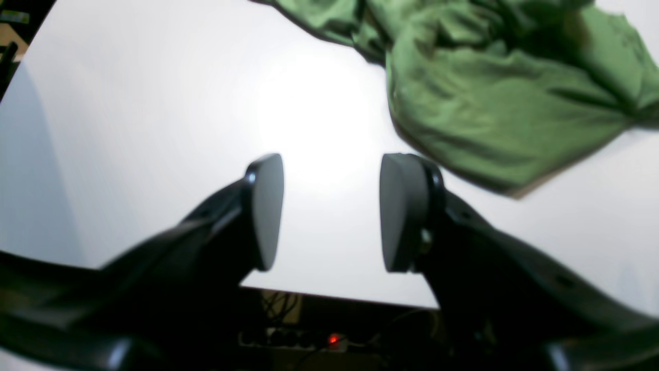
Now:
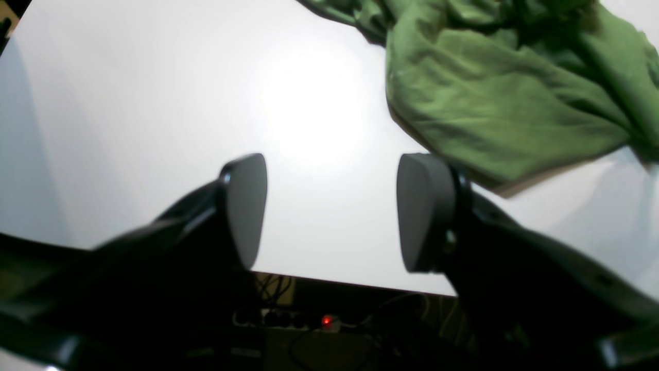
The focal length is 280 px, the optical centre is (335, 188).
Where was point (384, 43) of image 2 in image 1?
[383, 63]
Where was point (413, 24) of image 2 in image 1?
[410, 43]
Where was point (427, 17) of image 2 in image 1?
[422, 36]
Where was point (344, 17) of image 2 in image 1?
[343, 40]
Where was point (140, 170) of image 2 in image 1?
[149, 190]
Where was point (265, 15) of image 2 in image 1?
[268, 40]
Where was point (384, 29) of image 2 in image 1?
[382, 51]
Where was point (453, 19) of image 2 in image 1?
[444, 40]
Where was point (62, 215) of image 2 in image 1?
[74, 235]
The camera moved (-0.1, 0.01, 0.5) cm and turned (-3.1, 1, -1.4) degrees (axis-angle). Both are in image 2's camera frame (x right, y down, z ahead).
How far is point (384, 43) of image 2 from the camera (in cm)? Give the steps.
Same point in image 1: (383, 63)
Lens distortion: small
With the camera's turn undone = (383, 63) rotated by (3.1, -1, 1.4) degrees = (382, 46)
Disparity in y = 46 - 43 = 3 px, too small to triangulate
Depth by eye: about 27.2 cm
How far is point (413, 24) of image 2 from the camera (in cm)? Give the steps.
Same point in image 1: (410, 43)
Lens distortion: small
With the camera's turn undone = (410, 43) rotated by (3.1, -1, 1.4) degrees = (411, 26)
Disparity in x = 411 - 413 = -2 px, too small to triangulate
Depth by eye: about 24.3 cm
